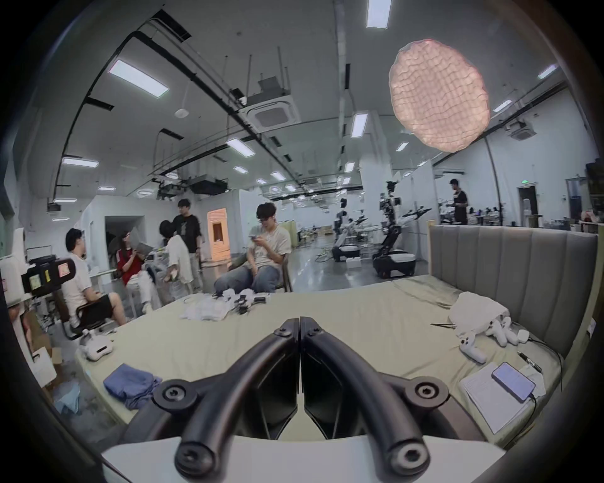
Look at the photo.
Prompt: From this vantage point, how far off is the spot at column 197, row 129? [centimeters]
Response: 501.9 cm.

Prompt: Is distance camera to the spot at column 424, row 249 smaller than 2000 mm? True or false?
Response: False.

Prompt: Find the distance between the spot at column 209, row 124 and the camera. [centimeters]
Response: 493.0 cm.

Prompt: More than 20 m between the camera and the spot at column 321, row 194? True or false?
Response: False.

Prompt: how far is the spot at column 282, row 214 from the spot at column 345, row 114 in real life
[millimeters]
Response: 5018 mm.

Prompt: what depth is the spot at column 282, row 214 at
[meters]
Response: 8.069 m.

